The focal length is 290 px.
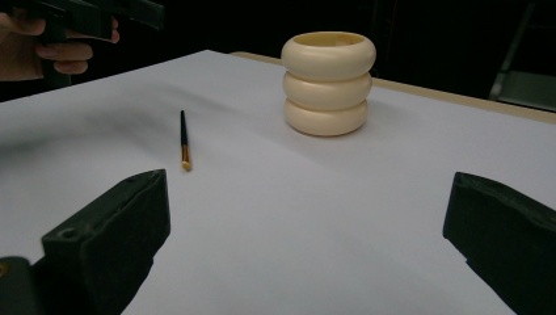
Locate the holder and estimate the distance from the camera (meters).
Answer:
(328, 82), 0.291 meters

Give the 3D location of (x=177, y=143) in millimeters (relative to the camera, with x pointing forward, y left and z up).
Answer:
(334, 117, 17)

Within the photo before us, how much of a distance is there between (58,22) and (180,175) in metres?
0.158

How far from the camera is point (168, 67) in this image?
59.1cm

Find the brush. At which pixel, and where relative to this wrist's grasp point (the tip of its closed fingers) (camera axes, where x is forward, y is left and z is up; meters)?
(184, 139), offset (0.215, 0.116, 0.030)

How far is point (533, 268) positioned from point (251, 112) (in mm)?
355

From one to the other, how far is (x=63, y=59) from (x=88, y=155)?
0.342 feet

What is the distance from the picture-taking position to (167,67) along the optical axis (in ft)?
1.941

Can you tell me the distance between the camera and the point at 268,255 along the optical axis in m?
0.202

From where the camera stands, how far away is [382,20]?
1.655 m

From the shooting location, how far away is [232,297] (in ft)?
0.581

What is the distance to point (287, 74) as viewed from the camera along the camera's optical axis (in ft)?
1.057

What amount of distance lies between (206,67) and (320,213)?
17.59 inches

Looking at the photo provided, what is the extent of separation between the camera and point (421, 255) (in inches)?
7.65

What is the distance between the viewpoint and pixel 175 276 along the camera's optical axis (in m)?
0.191

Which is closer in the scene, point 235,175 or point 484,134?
point 235,175

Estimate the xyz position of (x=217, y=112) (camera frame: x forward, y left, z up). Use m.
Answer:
(0.401, 0.084, 0.065)

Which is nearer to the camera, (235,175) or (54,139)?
(235,175)

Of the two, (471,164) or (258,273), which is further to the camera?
(471,164)
